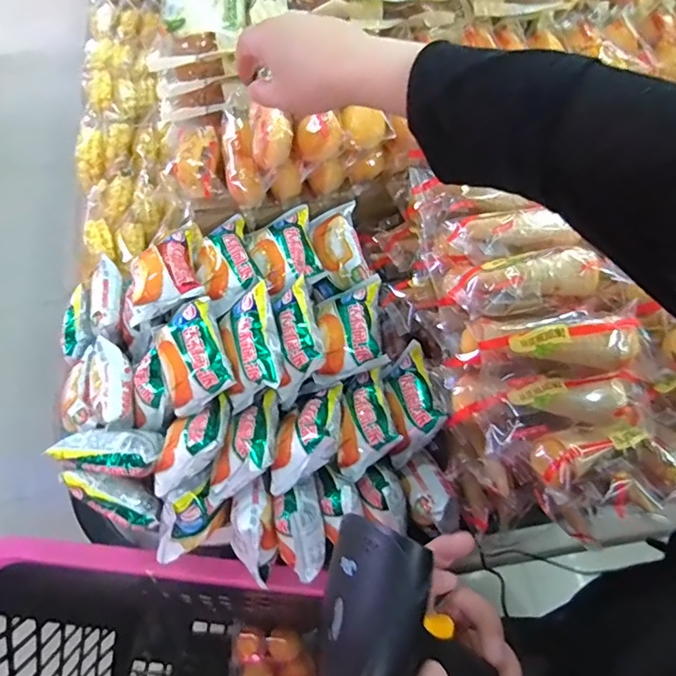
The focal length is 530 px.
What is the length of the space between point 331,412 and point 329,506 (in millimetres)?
82

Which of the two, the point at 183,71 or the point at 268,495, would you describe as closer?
the point at 268,495

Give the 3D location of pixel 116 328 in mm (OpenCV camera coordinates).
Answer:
(-224, -10, 532)

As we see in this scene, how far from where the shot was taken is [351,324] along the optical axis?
482 mm

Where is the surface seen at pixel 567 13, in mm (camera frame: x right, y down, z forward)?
(246, -349, 566)

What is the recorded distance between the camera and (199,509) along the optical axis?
0.453m

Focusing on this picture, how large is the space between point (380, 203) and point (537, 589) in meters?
1.102

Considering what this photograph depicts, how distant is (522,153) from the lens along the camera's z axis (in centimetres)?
27.3

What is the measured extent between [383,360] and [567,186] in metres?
0.236

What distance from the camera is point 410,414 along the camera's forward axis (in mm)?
456

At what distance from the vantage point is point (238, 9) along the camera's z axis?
0.543m

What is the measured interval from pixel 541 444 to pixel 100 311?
1.431 feet

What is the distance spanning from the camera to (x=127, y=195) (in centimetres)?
68.7

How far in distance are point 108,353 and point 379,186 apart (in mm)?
323

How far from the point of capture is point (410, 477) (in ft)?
1.563

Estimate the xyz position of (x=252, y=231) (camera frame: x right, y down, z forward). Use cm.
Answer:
(-8.9, -11.1, 54.8)

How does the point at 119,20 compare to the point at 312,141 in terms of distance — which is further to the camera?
the point at 119,20

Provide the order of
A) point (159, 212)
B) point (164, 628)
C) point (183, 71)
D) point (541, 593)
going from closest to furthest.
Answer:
point (183, 71)
point (159, 212)
point (164, 628)
point (541, 593)

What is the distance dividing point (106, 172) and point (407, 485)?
0.573 m

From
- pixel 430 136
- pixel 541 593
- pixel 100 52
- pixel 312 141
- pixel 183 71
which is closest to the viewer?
pixel 430 136

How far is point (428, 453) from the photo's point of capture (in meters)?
0.502

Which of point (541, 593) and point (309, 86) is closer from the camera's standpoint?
point (309, 86)

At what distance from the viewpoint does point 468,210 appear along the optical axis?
0.471m
